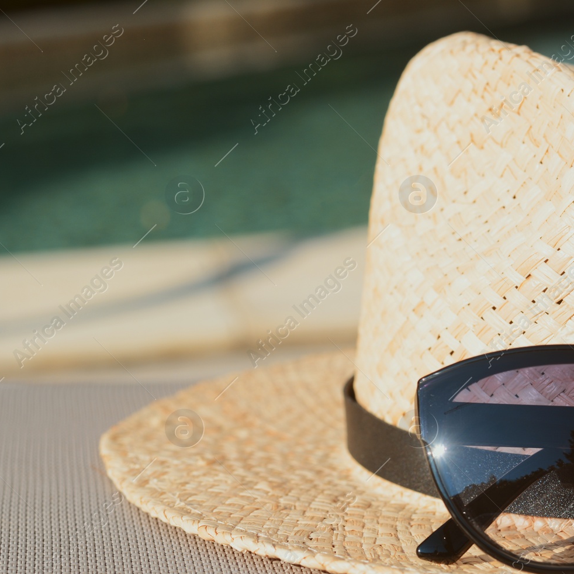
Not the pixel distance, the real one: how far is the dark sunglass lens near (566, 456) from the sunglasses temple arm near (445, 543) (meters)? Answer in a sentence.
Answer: As the crow flies, the dark sunglass lens near (566, 456) to the sunglasses temple arm near (445, 543) is 0.032 m.
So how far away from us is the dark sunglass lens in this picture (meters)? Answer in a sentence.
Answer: Seen from the camera, the dark sunglass lens lies at a depth of 0.284 m.
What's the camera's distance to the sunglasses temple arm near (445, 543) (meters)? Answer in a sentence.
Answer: The estimated depth of the sunglasses temple arm near (445, 543) from the camera is 0.285 m.
